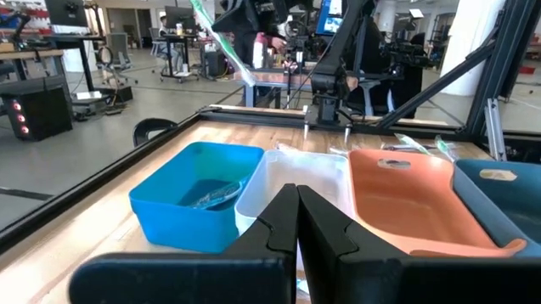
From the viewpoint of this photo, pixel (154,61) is four hundred eighty-six centimetres away.
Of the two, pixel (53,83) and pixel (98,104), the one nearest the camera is pixel (53,83).
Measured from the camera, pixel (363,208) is forty centimetres away.
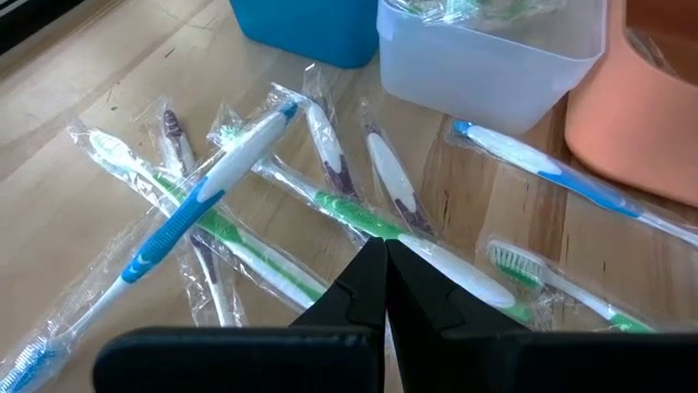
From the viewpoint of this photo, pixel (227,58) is twenty-seven centimetres away.
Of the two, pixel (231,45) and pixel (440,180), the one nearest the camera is pixel (440,180).
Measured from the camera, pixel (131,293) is seventeen centimetres away.
